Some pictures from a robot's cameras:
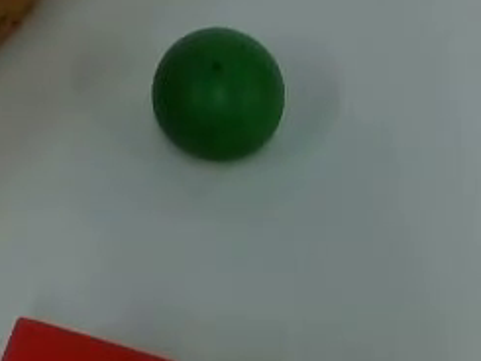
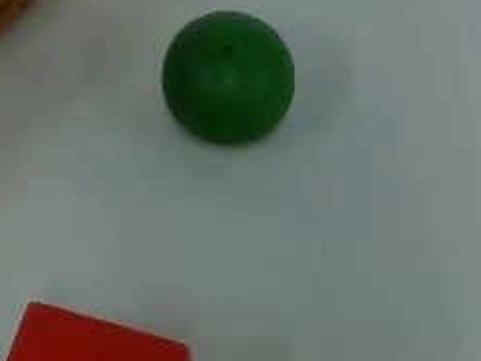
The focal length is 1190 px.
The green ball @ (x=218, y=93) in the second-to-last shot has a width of 4.5 cm.
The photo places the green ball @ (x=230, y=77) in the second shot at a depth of 38.5 cm.
